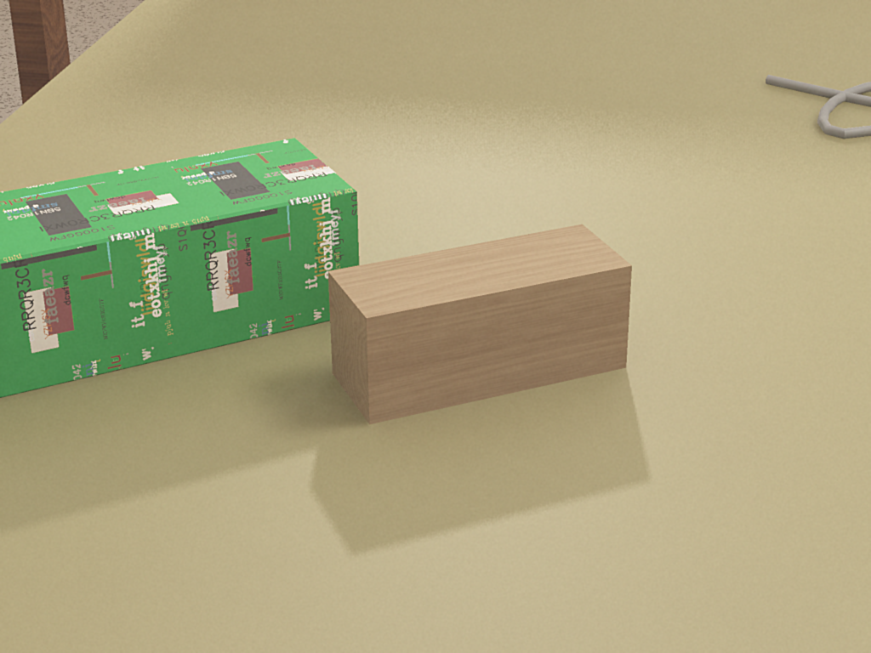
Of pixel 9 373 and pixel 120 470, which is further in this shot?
pixel 9 373

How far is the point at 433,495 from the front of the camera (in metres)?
0.415

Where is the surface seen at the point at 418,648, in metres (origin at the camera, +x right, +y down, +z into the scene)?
(-0.004, 0.071, 0.362)

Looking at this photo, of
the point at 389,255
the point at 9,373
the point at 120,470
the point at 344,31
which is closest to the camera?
the point at 120,470

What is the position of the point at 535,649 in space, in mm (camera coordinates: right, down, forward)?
(22, 71, 362)

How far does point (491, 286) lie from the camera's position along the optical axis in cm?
44.5

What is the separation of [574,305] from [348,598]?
11.8 cm

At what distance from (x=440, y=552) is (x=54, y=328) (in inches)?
5.32

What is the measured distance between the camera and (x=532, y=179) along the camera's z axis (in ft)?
1.945

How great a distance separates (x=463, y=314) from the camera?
44.1 cm

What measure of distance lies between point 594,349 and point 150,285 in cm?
12.7

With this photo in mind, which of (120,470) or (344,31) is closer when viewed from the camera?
(120,470)

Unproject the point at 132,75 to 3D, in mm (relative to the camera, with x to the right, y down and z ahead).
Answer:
(-128, -106, 695)

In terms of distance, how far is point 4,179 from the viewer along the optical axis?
596mm

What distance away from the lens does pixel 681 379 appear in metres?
0.466

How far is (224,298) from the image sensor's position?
477 mm

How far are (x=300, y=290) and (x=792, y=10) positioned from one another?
0.374 meters

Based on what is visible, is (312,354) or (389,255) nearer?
(312,354)

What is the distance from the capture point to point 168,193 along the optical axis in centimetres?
48.0

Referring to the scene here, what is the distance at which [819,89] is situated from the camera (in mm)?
665

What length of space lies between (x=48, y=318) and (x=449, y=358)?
4.40 inches

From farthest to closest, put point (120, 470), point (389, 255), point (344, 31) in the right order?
1. point (344, 31)
2. point (389, 255)
3. point (120, 470)

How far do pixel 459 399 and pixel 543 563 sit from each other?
7.6cm
